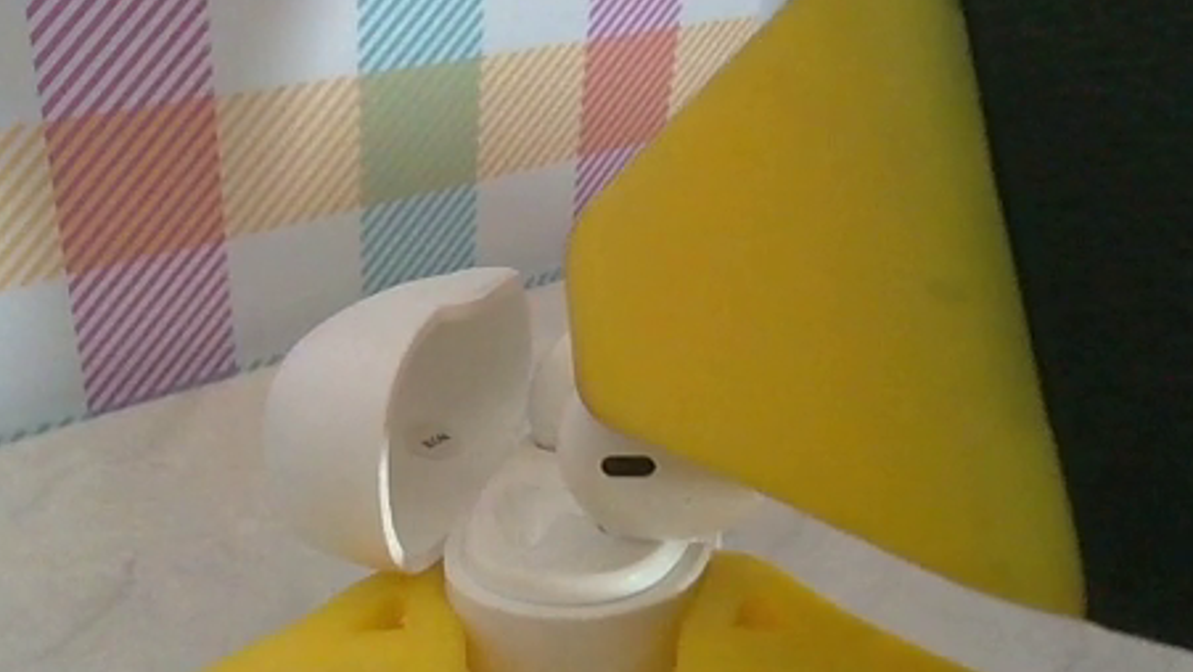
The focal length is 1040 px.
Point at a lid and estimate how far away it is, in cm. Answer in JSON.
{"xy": [398, 403], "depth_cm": 7.6}
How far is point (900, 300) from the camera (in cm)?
4.9
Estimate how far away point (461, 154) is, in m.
0.69
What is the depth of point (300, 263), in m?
0.64
